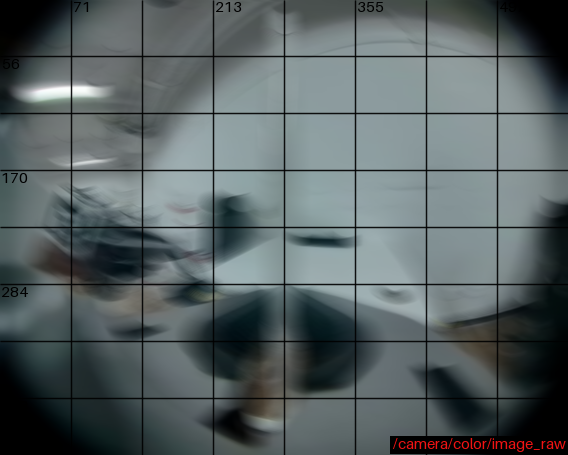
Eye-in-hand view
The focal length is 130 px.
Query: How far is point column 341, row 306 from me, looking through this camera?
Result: About 3 in
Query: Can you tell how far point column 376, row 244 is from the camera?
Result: About 25 in
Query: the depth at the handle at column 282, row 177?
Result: About 4 in
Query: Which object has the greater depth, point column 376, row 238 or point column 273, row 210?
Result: Point column 376, row 238
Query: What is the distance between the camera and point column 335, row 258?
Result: About 23 in
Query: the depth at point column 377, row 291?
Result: About 13 in
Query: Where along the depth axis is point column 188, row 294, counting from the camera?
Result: About 34 in
